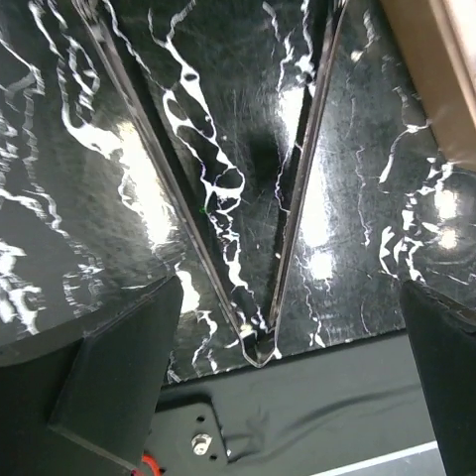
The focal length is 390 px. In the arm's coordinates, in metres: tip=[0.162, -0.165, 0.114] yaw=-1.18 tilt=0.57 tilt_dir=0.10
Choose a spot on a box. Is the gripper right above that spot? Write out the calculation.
Box: at (423, 25)
Spot straight below the gripper: (262, 218)
Error right in the picture ≈ 0.079 m
Error up in the picture ≈ 0.109 m
Picture right, in the arm's axes = (cos(yaw), sin(yaw)) = (cos(-1.18), sin(-1.18)) = (0.381, -0.925)
Picture up, in the arm's axes = (-sin(yaw), cos(yaw)) = (0.925, 0.381)
Move = error right · picture right + error up · picture up = 0.079 · (0.381, -0.925) + 0.109 · (0.925, 0.381) = (0.131, -0.032) m
Target = tip + move = (0.162, -0.165) + (0.131, -0.032) = (0.293, -0.197) m
Distance to move = √(0.131² + (-0.032)²) = 0.135 m
Lined up (within 0.02 m)? 0.135 ≥ 0.02, so no
